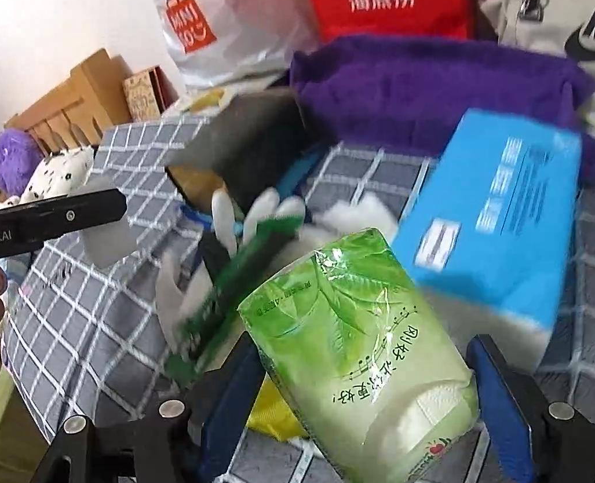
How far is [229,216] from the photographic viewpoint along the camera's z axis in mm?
277

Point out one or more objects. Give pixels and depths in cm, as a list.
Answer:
- purple towel [440,83]: 35.8 cm
- green tissue pack [359,356]: 9.4 cm
- blue tissue pack [492,223]: 15.2 cm
- green wrapper [225,292]: 20.2 cm

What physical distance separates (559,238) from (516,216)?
0.025m

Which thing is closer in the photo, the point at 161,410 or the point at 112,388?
the point at 161,410

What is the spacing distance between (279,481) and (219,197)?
20.3cm

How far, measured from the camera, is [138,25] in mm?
757

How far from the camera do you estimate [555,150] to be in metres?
0.168

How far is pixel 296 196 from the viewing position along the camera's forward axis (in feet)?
1.003

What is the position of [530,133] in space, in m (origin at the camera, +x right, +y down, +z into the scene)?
(0.145, -0.071, 0.183)

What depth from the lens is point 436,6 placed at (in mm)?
366

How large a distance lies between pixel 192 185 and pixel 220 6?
306 mm

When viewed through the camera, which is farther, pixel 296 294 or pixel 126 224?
pixel 126 224

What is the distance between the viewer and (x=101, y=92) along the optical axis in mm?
863

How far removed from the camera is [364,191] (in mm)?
278

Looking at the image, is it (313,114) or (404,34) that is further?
(404,34)

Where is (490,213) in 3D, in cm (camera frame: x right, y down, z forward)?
(9.4, -1.4, 15.6)

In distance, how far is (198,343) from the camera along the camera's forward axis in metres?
0.189

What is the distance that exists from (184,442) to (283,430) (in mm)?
107
